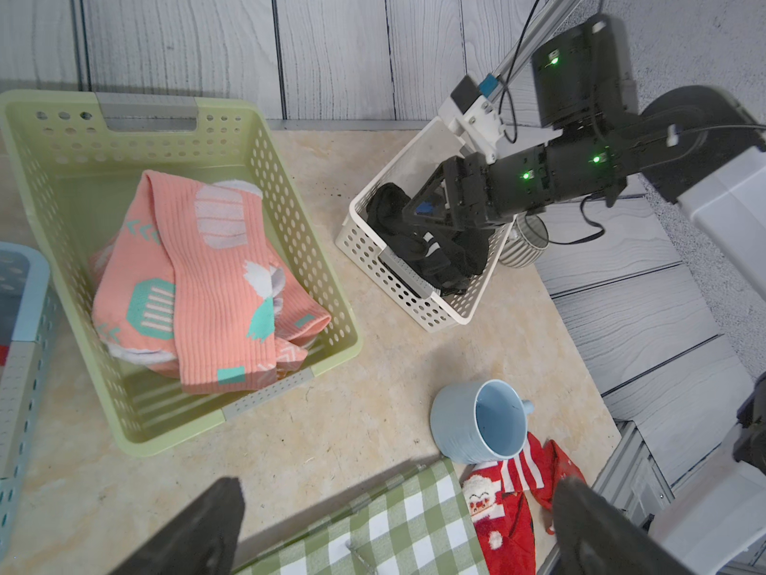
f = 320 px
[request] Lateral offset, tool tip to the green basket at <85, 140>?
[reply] left: 284 millimetres
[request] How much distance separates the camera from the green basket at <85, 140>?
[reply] 302 millimetres
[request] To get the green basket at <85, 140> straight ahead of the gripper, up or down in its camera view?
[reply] up
